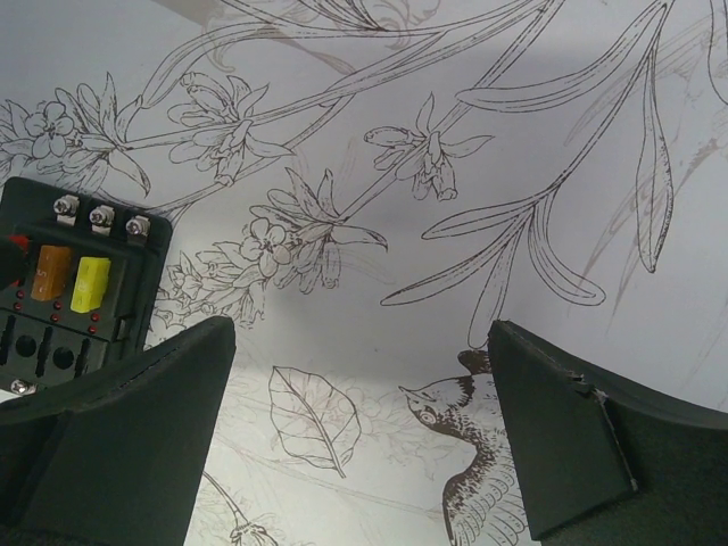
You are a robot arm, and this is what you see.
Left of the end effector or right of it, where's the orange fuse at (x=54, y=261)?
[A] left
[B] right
A

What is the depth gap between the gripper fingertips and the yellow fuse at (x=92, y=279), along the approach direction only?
1.6 cm

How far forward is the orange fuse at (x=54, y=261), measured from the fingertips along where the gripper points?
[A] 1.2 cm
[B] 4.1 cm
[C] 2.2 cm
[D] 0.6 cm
C

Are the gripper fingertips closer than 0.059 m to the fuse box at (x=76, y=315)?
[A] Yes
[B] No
B

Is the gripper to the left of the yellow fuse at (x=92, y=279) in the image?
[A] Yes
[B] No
B

